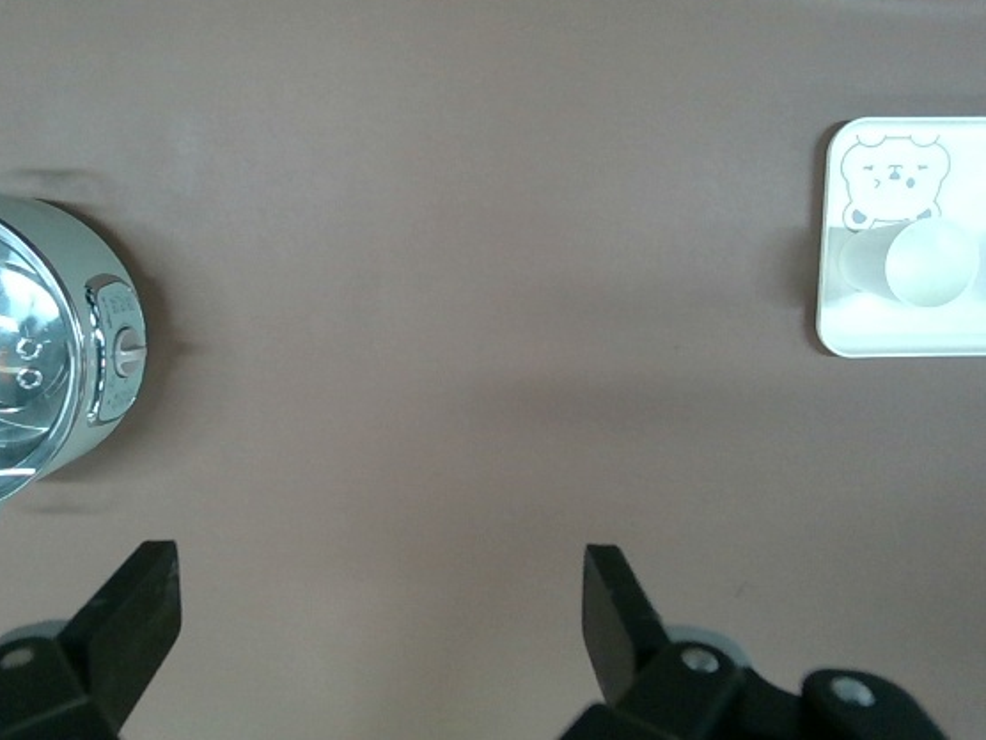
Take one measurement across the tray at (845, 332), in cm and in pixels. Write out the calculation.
Physical span ≈ 22.0 cm
Edge pixels: (900, 118), (900, 355)
Span in the image = 355 - 118 = 237 px
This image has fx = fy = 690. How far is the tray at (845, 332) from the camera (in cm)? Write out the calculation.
Depth = focal length · physical span / span in the image = 690 · 22.0 / 237 = 64.1 cm
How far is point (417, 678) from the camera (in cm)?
68.7
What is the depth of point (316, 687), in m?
0.687
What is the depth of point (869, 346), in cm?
64.4
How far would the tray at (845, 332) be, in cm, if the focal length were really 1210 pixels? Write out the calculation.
Depth = focal length · physical span / span in the image = 1210 · 22.0 / 237 = 112.3 cm
